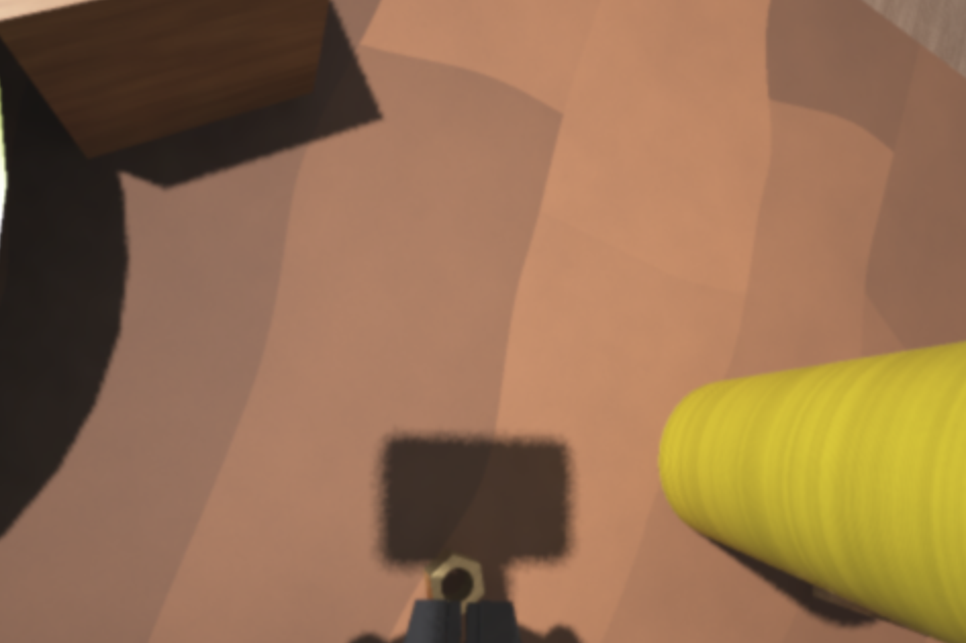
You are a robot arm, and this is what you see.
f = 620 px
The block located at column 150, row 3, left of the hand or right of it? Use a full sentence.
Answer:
To bring the tool in line with the block located at column 150, row 3, nudge it left.
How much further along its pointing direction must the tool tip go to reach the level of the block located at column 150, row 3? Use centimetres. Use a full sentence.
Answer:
The fingertips would draw even with the block located at column 150, row 3 after a forward move of 1.4 cm.
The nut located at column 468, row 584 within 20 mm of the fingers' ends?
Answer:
nope
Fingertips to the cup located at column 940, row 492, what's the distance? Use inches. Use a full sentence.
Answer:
Distance from the claw tips to the cup located at column 940, row 492 is estimated at 3.3 in.
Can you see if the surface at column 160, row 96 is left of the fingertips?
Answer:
yep
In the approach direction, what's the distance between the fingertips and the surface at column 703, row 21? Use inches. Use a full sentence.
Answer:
Depth-wise, along the approach, the surface at column 703, row 21 lies in front of the fingers by 4.6 in.
